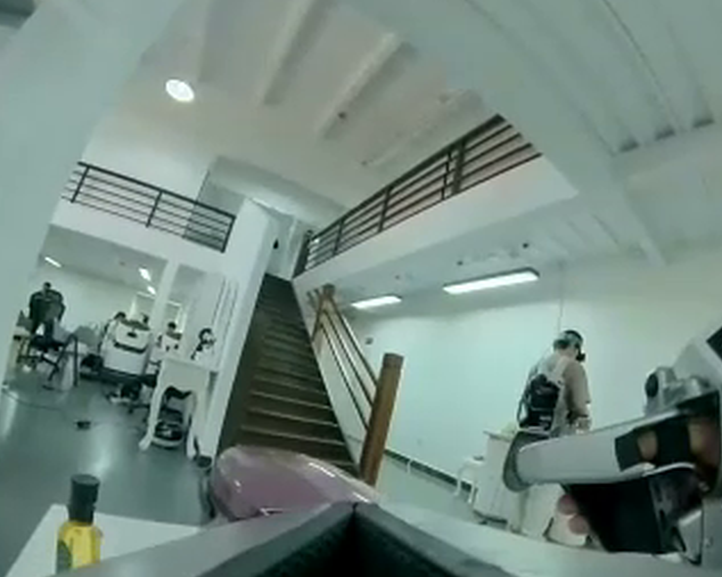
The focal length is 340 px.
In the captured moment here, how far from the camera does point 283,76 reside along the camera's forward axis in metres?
6.19

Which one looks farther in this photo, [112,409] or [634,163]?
[112,409]

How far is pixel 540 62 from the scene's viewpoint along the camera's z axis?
1.53 metres

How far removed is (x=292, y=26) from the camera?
4966mm

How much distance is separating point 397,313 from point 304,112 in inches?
189.83

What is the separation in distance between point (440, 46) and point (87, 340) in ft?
17.74

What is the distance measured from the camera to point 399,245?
12.564 ft

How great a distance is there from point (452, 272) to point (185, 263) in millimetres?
4622

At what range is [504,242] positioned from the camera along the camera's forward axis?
3.28 m

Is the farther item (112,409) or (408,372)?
(408,372)

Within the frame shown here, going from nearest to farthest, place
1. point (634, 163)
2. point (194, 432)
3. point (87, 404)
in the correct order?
point (634, 163) → point (194, 432) → point (87, 404)

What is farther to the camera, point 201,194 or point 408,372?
point 201,194

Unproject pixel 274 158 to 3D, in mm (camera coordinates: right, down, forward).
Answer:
(-1825, -2824, 7139)

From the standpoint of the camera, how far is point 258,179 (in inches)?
289.05

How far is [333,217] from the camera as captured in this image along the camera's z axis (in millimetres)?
8093

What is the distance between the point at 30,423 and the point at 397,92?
7153 mm

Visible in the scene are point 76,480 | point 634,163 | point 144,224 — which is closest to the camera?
point 76,480

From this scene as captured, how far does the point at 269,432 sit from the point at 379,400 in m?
1.07

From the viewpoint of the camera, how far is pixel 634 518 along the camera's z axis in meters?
0.16

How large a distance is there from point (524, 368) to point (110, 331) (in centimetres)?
574.4

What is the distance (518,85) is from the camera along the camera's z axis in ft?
5.14

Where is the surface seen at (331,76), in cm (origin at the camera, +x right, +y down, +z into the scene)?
(-52.3, -402.5, 608.1)

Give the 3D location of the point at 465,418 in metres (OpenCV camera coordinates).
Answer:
(1.229, 1.479, 3.691)
